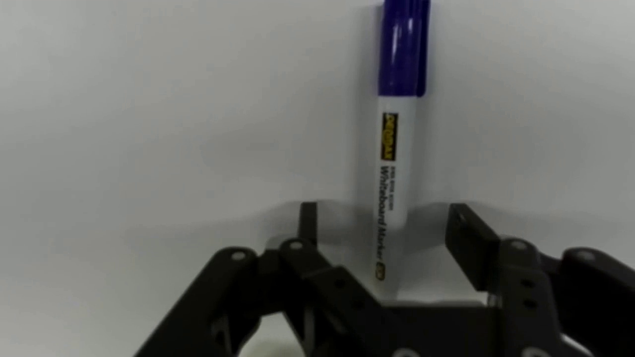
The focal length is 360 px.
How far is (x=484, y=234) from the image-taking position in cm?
13.3

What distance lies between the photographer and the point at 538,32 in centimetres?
15.0

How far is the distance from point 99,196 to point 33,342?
0.09 metres

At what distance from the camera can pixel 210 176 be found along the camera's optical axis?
0.545 ft

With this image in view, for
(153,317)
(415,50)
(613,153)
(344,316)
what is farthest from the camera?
(153,317)

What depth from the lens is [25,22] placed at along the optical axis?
148 mm

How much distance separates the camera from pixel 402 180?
153 millimetres

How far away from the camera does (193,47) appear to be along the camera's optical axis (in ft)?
0.49

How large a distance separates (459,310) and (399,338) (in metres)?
0.03

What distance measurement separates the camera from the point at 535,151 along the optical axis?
0.16 metres

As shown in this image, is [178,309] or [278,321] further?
[278,321]

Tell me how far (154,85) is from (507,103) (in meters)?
0.15

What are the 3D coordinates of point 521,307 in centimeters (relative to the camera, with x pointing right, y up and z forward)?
(4.8, -3.0, 8.6)

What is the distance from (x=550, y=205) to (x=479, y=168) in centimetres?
4.0

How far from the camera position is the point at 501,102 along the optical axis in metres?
0.16

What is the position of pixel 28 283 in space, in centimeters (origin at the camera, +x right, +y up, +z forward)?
(-14.4, -5.1, 18.0)

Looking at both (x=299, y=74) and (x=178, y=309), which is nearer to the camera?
(x=178, y=309)

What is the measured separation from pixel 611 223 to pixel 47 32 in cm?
26.4

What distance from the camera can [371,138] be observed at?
16.2 centimetres

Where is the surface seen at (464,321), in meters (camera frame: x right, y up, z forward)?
(0.036, -0.035, 0.091)

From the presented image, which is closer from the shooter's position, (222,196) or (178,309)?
(178,309)

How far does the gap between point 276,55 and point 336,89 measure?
0.095ft

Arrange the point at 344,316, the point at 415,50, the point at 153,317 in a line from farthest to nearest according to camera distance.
the point at 153,317 → the point at 415,50 → the point at 344,316
